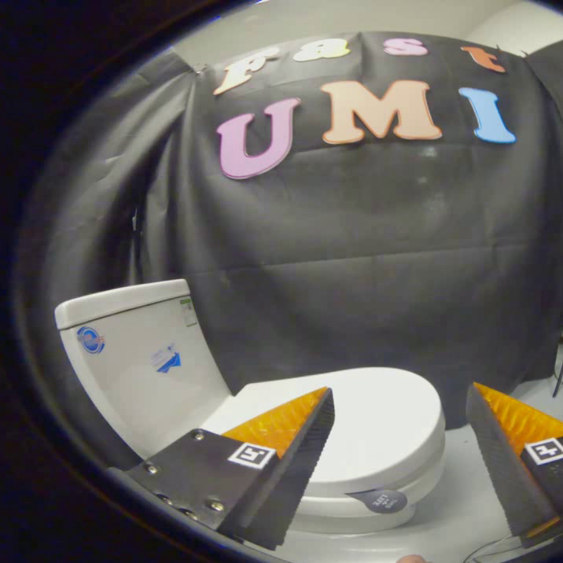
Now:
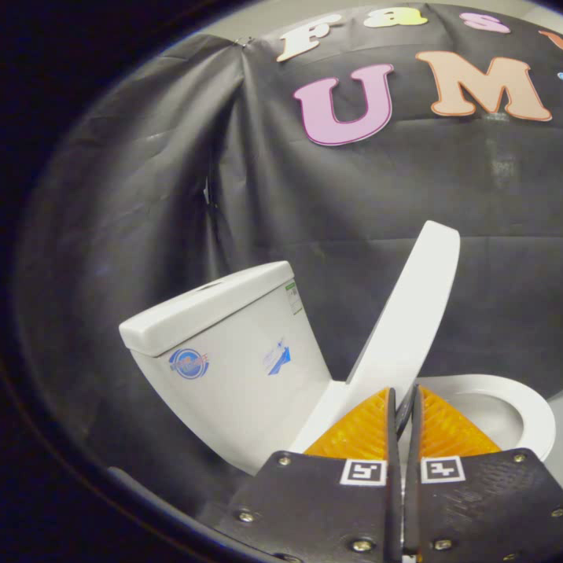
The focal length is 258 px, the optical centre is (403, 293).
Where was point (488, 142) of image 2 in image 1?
[375, 165]
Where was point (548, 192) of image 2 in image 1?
[433, 209]
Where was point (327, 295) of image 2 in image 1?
[237, 320]
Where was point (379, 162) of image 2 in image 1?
[277, 192]
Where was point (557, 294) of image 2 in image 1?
[450, 302]
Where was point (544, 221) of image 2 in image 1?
[429, 237]
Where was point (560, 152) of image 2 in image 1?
[448, 170]
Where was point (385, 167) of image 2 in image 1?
[282, 196]
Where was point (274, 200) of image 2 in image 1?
[186, 231]
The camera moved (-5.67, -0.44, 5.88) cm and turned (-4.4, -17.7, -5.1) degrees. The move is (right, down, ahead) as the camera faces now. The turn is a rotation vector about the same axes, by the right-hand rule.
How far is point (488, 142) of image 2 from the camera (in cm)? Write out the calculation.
Match in image 1: (375, 165)
Lens distortion: too large to triangulate
Estimated depth: about 48.5 cm
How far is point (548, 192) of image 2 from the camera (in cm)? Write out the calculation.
Match in image 1: (433, 209)
Lens distortion: too large to triangulate
Estimated depth: about 50.0 cm
